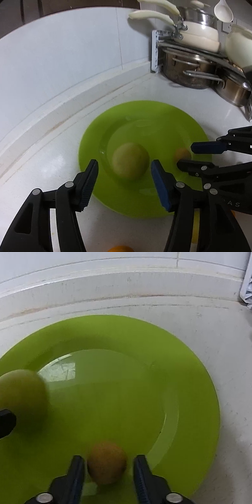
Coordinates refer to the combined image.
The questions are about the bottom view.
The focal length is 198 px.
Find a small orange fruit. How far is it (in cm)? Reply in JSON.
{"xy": [106, 462], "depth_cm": 11.7}
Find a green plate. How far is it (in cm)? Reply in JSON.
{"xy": [186, 392], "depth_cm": 15.4}
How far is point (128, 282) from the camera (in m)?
0.247
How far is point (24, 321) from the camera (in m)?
0.260
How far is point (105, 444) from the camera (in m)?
0.125
